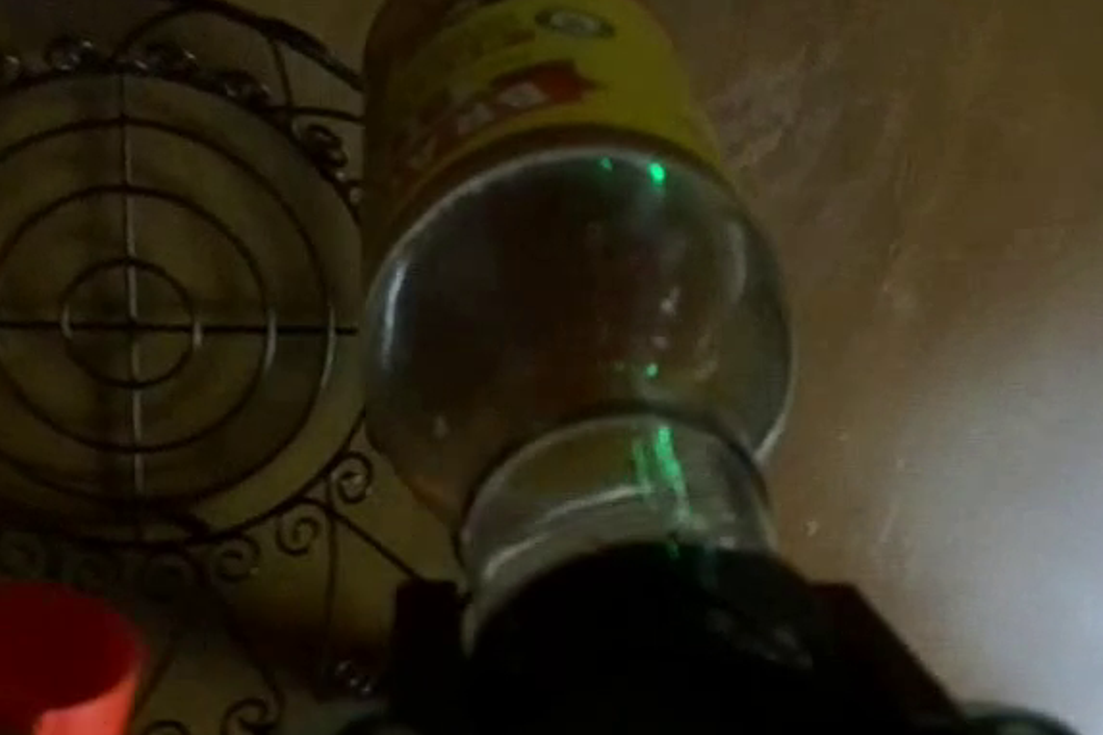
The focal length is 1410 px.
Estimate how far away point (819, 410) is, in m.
0.613
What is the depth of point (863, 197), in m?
0.566
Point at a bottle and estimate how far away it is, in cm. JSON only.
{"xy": [584, 289], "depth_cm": 18.0}
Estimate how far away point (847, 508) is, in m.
0.639
